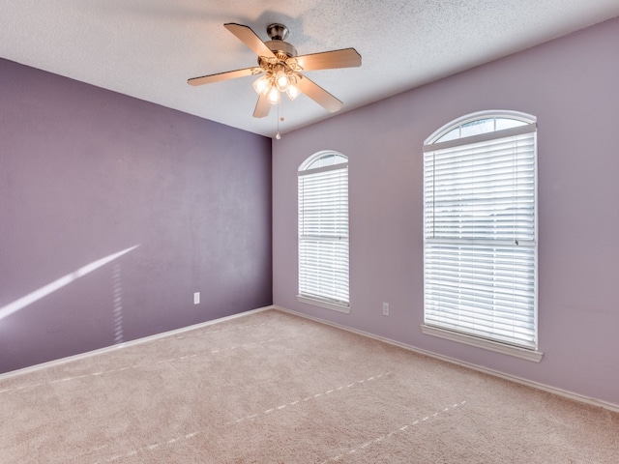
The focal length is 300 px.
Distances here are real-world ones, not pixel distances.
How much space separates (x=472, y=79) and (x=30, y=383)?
4429mm

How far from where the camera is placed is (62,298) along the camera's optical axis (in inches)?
110

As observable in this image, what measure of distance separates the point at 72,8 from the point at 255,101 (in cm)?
166

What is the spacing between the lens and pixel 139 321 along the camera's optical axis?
331cm

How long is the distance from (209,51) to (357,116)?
1.78 metres

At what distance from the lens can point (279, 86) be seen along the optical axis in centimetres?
206

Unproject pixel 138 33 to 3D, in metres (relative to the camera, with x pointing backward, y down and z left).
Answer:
(-2.17, -1.41, 1.21)

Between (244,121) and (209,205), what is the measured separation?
118 cm

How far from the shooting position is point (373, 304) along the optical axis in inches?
134

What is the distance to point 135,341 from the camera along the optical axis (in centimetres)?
327

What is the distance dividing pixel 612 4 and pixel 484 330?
7.88 feet

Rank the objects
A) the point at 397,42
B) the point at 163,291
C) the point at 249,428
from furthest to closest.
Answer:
the point at 163,291, the point at 397,42, the point at 249,428

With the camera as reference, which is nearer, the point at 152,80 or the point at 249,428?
the point at 249,428

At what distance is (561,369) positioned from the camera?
2232mm

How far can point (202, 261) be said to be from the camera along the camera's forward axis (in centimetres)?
388

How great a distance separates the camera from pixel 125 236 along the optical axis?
3213mm

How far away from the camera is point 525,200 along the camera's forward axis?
2.41 m

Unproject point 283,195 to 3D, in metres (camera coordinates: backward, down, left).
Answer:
(-4.52, -0.54, 0.38)

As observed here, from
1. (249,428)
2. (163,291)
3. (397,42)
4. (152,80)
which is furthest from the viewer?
(163,291)

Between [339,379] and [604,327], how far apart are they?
189 centimetres

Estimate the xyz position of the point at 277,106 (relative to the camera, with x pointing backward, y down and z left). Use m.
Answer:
(-3.46, -1.42, 0.37)

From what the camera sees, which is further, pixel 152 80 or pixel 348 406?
pixel 152 80

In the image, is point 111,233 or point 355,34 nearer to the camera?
point 355,34
